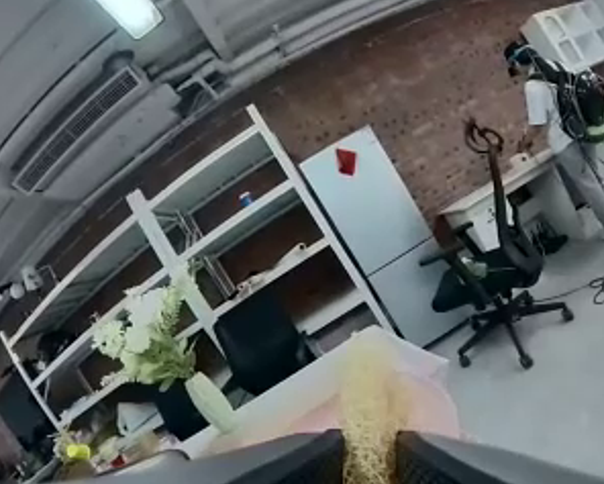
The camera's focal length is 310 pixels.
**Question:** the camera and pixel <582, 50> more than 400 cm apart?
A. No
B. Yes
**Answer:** A

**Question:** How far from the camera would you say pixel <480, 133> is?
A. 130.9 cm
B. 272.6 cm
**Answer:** A

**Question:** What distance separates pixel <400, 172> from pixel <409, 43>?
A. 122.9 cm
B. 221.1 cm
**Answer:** A

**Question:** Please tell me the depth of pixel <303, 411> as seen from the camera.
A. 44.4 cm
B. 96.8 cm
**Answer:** A

